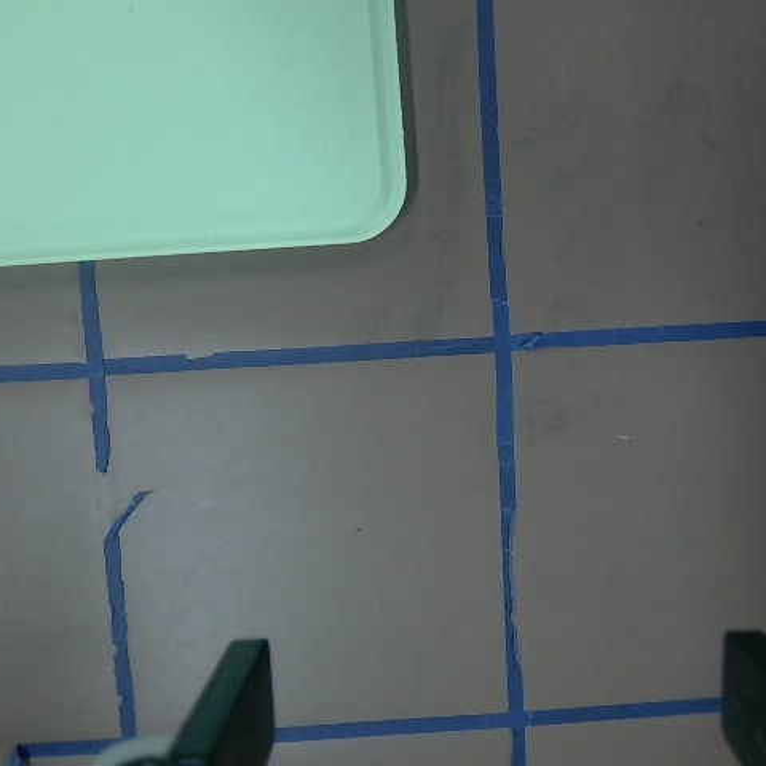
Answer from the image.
The remaining forward travel before the fingers are even with the mint-green tray @ column 147, row 130 is 285 millimeters.
In my own camera frame, to point at the mint-green tray @ column 147, row 130 I have to go up.
The side-to-side move that centers the gripper on the mint-green tray @ column 147, row 130 is 182 millimeters to the left.
